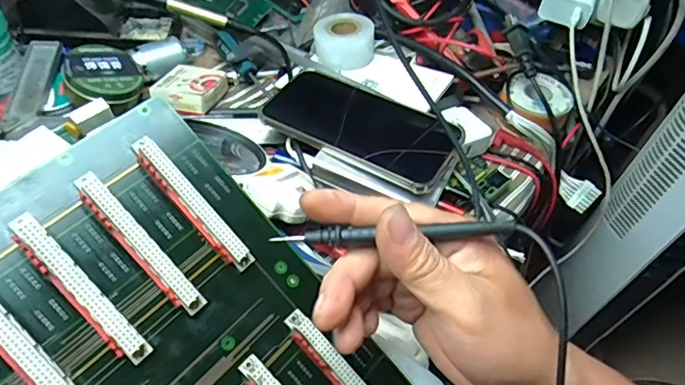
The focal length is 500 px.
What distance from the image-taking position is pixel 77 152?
0.885 feet

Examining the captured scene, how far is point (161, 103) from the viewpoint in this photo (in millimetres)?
294

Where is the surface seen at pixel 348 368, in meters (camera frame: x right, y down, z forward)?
(0.004, 0.102, 0.286)

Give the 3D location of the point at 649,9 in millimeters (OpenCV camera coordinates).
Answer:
(313, -187, 504)

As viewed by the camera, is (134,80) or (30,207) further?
(134,80)

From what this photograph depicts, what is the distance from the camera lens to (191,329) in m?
0.27

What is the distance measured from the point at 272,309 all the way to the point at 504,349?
0.13 metres

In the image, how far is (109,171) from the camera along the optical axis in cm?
27.3

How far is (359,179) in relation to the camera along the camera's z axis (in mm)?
393

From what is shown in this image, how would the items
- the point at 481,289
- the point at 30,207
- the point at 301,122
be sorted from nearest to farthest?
the point at 481,289
the point at 30,207
the point at 301,122

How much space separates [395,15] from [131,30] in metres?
0.29

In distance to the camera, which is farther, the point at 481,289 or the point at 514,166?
the point at 514,166

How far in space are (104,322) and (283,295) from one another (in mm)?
96

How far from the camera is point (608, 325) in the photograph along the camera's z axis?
0.76 meters

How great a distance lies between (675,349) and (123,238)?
1.28 m

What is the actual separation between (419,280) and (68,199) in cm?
18.8

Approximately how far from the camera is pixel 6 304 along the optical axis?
0.789 feet

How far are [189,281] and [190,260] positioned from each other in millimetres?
12

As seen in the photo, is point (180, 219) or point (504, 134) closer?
point (180, 219)

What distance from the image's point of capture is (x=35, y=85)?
455 mm

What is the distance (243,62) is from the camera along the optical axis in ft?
1.64

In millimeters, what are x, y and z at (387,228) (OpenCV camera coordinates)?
(20, 16, 217)

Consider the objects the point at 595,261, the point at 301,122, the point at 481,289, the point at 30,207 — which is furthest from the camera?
the point at 595,261
